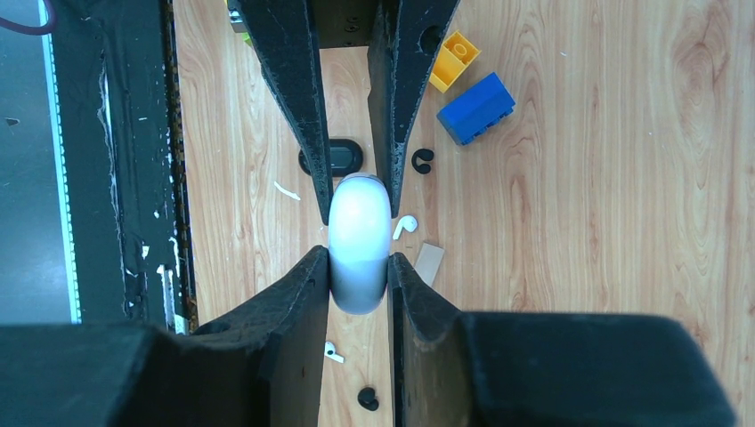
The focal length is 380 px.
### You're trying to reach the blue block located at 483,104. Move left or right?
From what I can see, right.

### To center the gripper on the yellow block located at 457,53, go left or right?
Right, as far as I can tell.

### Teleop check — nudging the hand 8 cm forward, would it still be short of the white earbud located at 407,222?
yes

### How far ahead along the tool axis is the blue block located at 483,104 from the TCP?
23.7 cm from the fingertips.

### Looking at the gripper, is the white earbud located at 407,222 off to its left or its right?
Right, no doubt.

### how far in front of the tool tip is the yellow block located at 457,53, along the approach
Around 26.2 cm forward.

